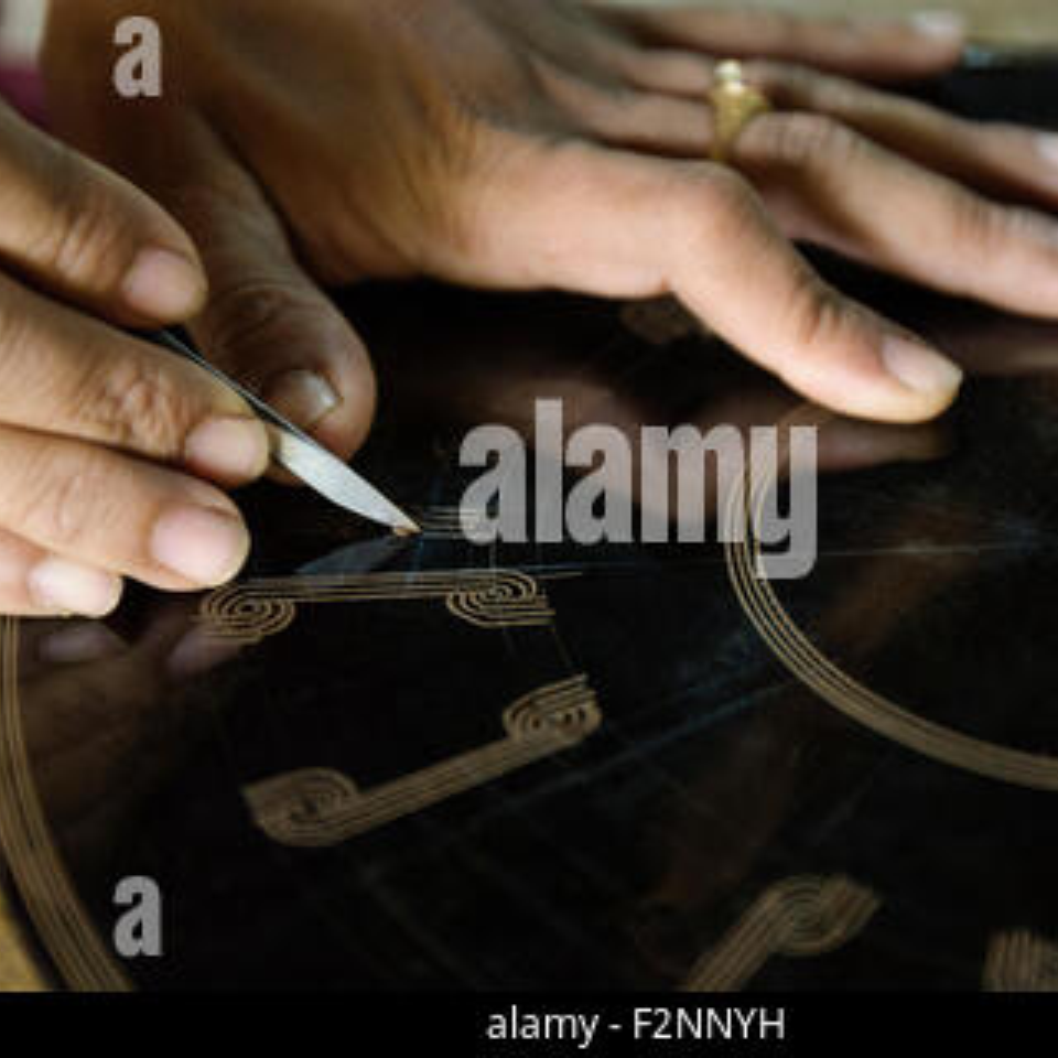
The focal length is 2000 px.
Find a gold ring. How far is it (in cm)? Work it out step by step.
Pixel: (732, 107)
Edges: (725, 160), (738, 64)
Apparent size = √((738 - 725)² + (160 - 64)²) = 97 px
Physical size ≈ 1.9 cm
Depth = focal length · physical size / apparent size = 2000 · 1.9 / 97 = 39.2 cm
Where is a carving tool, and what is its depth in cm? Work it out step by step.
Pixel: (302, 451)
Edges: (153, 332), (414, 533)
Apparent size = √((414 - 153)² + (533 - 332)²) = 329 px
Physical size ≈ 5.2 cm
Depth = focal length · physical size / apparent size = 2000 · 5.2 / 329 = 31.6 cm
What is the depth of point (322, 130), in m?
0.37
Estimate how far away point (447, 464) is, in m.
0.33
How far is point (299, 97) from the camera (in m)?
0.38
